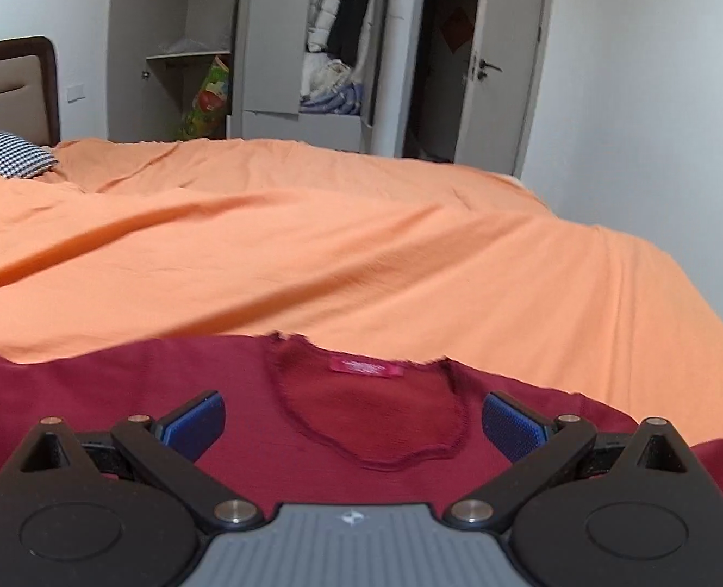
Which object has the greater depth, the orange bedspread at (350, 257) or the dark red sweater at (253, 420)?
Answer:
the orange bedspread
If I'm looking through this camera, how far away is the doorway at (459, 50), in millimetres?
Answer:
3586 millimetres
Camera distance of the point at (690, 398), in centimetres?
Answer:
31 centimetres
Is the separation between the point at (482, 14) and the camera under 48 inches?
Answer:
no
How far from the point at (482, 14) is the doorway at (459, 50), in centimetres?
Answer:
223 centimetres
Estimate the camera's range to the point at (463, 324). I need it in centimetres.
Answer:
39 centimetres
